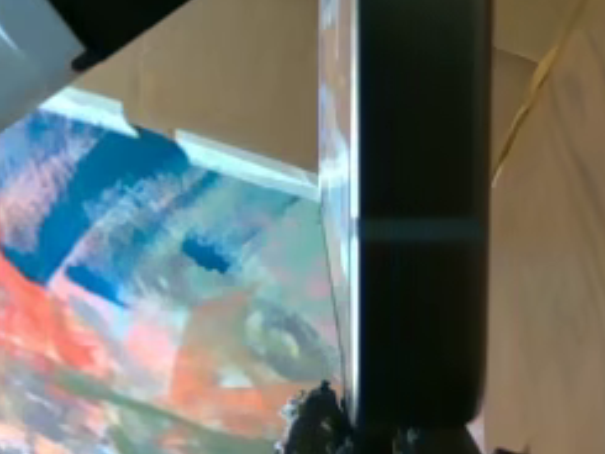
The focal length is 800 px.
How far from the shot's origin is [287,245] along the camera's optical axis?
0.948 meters

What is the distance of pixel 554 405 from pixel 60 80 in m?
0.401

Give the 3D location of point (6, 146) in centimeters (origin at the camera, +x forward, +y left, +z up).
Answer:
(94.8, 34.2, 9.5)

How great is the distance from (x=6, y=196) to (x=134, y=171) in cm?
17.5

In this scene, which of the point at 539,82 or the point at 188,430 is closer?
the point at 539,82

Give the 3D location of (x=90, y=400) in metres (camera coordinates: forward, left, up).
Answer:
(1.153, 0.290, -0.237)

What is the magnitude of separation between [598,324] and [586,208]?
102 millimetres

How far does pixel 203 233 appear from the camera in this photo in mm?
961

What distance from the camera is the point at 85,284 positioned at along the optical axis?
3.415 feet

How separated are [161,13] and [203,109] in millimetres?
638

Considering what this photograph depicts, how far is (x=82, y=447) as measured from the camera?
3.958 feet

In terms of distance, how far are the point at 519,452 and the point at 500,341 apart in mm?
122

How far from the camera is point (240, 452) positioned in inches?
45.49

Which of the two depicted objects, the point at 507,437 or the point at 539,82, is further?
the point at 539,82

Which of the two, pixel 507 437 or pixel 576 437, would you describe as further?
pixel 507 437

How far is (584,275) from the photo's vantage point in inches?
20.97

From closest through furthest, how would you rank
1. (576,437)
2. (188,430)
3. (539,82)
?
(576,437)
(539,82)
(188,430)

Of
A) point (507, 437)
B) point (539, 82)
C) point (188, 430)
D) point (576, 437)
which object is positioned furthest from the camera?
point (188, 430)

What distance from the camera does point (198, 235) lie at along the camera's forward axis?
965 mm

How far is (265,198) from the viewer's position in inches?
36.11

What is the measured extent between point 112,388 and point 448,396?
1112 mm

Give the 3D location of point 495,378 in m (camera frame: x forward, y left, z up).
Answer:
(0.646, -0.155, -0.120)

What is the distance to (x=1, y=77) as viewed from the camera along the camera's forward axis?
0.231m
